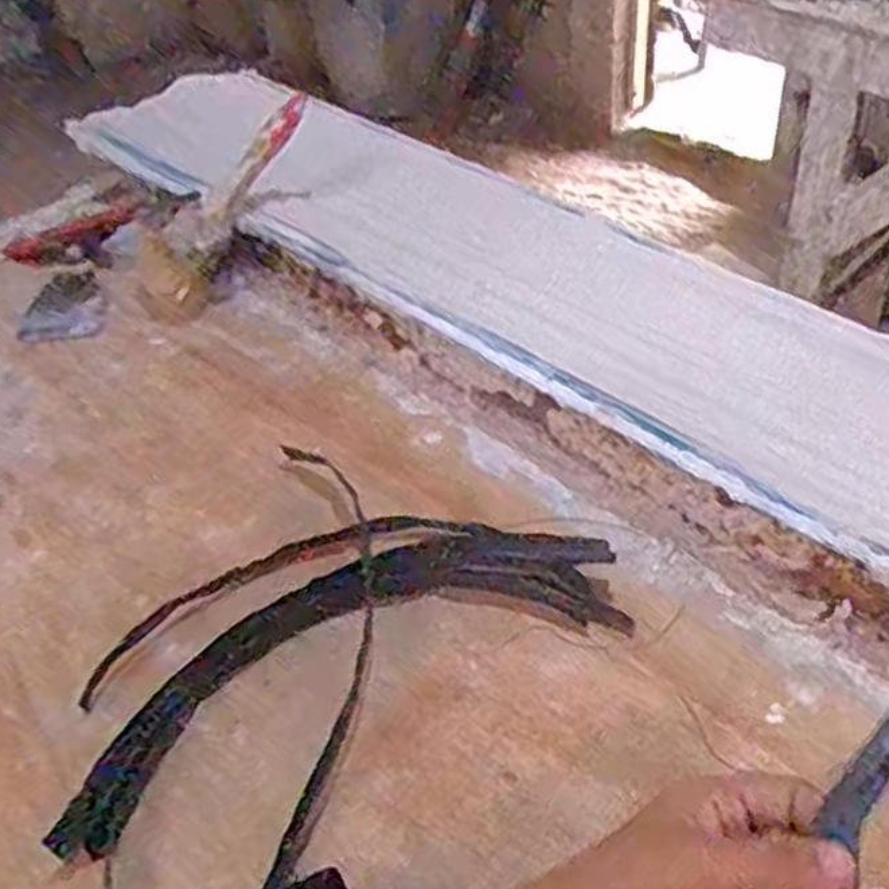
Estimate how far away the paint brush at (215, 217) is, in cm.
76.0
